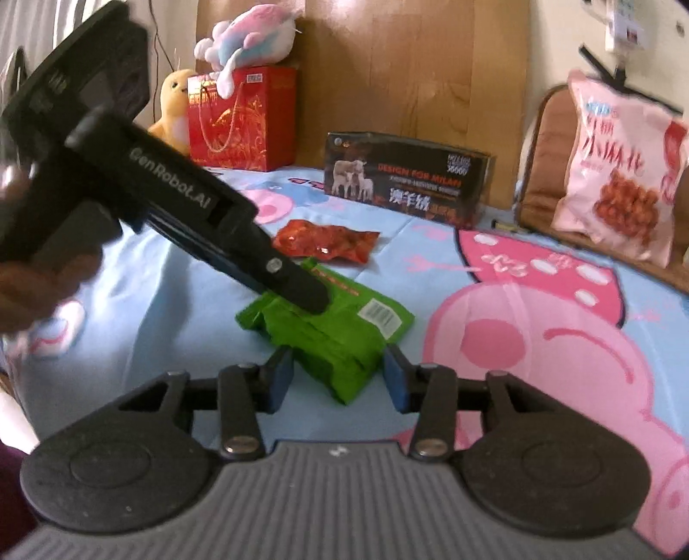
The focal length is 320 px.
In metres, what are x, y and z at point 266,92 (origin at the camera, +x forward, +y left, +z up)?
(0.472, 0.118, 0.311)

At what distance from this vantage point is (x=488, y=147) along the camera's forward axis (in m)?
0.452

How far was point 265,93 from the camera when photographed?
1.549 ft

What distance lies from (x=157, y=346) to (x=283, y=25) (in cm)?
54.8

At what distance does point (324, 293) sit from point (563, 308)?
0.193 m

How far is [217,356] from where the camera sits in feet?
0.532

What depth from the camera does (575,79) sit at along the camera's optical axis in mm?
282

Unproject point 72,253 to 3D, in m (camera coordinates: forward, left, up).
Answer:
(0.108, 0.118, 0.010)

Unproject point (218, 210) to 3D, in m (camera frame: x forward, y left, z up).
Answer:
(0.088, 0.034, 0.019)

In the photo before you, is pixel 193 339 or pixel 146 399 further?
pixel 193 339

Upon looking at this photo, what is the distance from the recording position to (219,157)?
569 mm

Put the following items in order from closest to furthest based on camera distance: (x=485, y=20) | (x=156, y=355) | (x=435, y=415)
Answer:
1. (x=435, y=415)
2. (x=156, y=355)
3. (x=485, y=20)

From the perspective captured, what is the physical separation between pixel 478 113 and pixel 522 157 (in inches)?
3.95

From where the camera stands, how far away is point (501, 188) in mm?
471

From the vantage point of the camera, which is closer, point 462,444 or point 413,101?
point 462,444

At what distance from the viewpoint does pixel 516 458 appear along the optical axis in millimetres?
47

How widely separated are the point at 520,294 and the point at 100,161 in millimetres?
262

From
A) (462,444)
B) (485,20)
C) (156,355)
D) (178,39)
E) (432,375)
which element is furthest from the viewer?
(178,39)

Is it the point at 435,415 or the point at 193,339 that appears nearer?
the point at 435,415

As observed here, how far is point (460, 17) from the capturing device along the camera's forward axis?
0.349 meters

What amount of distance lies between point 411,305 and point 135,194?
0.172 meters

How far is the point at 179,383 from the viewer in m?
0.078

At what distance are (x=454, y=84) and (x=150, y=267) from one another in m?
0.488
